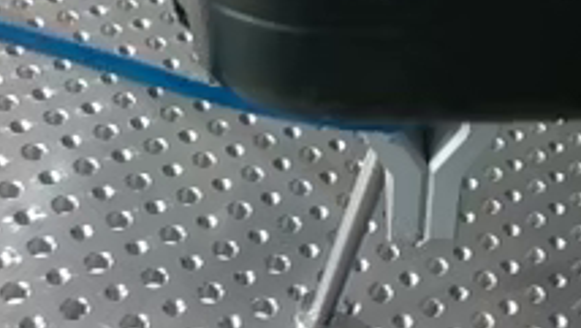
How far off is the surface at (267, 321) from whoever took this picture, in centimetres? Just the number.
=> 29.0
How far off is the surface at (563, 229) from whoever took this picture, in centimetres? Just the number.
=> 34.5
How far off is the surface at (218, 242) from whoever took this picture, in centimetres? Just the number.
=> 31.0
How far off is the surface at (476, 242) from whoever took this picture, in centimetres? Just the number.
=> 33.2
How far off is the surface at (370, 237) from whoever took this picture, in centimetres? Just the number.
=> 32.3
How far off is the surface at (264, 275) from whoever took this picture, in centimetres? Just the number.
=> 30.2
